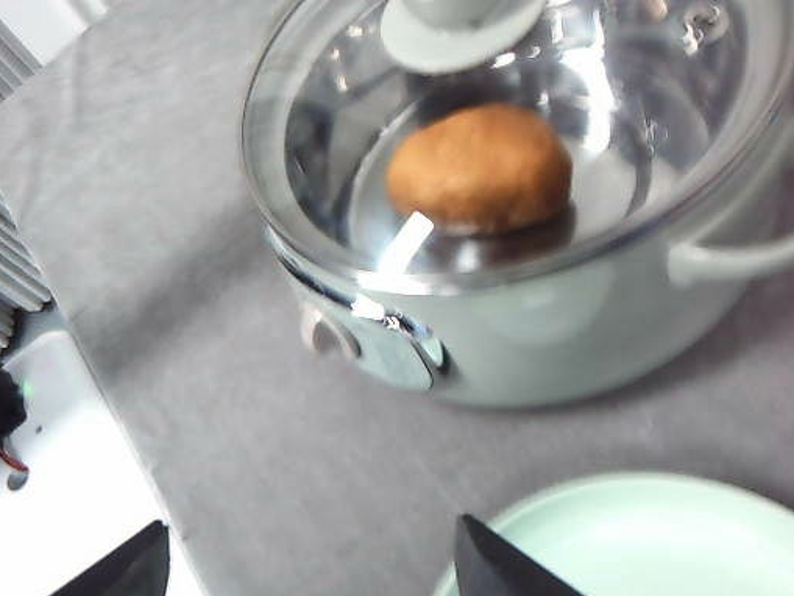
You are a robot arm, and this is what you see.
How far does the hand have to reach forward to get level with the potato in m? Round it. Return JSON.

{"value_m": 0.25}

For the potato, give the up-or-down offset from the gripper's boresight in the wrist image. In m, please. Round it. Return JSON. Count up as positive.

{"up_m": 0.04}

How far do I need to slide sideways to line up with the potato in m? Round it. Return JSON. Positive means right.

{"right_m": 0.08}

